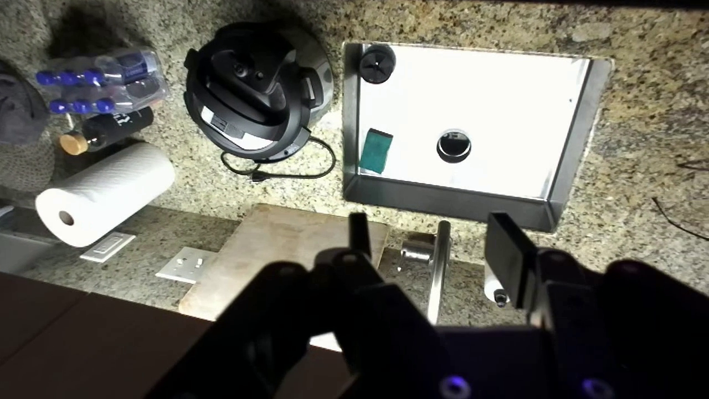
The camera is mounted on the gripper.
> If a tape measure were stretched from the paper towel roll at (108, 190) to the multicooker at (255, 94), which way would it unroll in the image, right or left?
right
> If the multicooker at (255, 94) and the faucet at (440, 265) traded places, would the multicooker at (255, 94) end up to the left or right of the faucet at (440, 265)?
right
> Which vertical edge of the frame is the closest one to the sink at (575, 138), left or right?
right
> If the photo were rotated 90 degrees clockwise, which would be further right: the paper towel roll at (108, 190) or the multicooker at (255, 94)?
the multicooker
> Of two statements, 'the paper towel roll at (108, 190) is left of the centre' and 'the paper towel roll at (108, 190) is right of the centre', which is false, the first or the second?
the second
